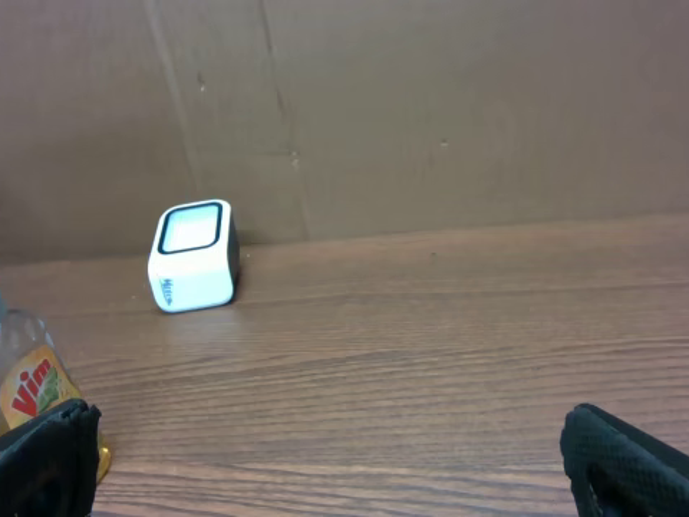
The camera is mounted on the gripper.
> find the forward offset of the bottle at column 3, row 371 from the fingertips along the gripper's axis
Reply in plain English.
Ignoring sideways offset, the bottle at column 3, row 371 is ahead of the fingertips along the gripper's pointing direction by 142 millimetres.
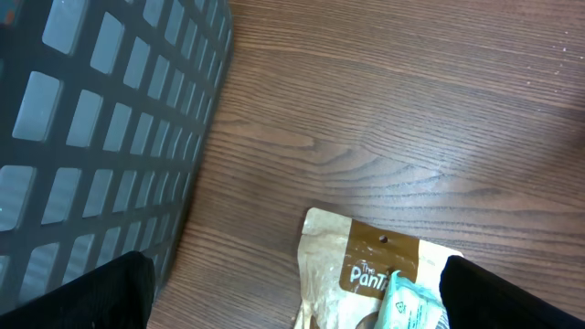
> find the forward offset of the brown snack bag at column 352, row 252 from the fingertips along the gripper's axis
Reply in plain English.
Ignoring sideways offset, the brown snack bag at column 352, row 252 is ahead of the fingertips along the gripper's pointing direction by 137 millimetres.
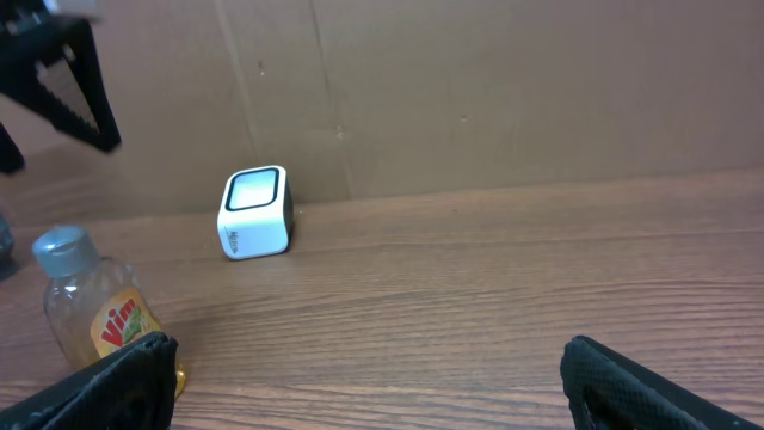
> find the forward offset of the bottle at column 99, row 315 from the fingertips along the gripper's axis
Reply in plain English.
Ignoring sideways offset, the bottle at column 99, row 315 is ahead of the fingertips along the gripper's pointing direction by 141 millimetres.
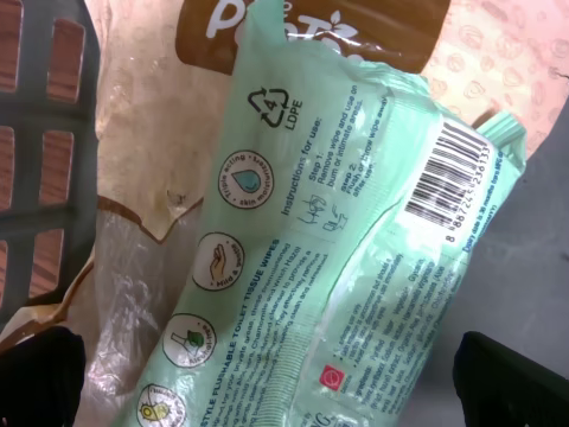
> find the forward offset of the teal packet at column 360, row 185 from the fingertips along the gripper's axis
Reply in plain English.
Ignoring sideways offset, the teal packet at column 360, row 185 is ahead of the fingertips along the gripper's pointing direction by 12 millimetres.
